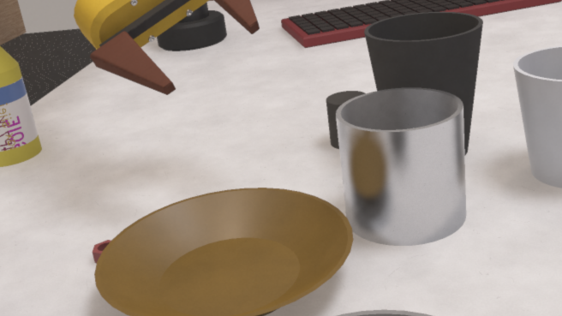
How far does the camera sit from the mug at (403, 164)? Use centimeters. 41.3
Which of the keyboard at (442, 1) or the spot at (233, 199) is the shorter distance from the camera? spot at (233, 199)
Does the spot at (274, 307) lie farther from the camera than the spot at (131, 32)? Write 1 for yes and 0 for no. 0
